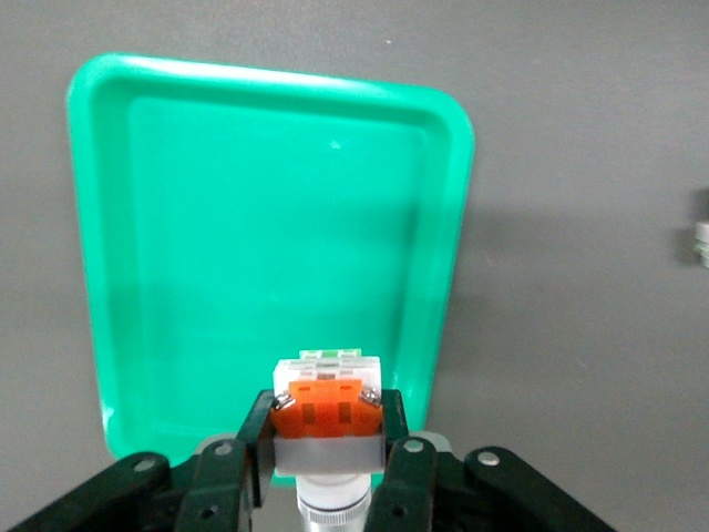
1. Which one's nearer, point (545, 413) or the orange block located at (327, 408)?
the orange block located at (327, 408)
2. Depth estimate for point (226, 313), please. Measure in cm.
35.2 cm
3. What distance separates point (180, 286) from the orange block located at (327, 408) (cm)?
24.3 cm
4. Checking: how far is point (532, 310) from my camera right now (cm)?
35.6 cm
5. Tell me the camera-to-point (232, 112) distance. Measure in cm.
30.1 cm
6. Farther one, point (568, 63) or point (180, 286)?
point (180, 286)
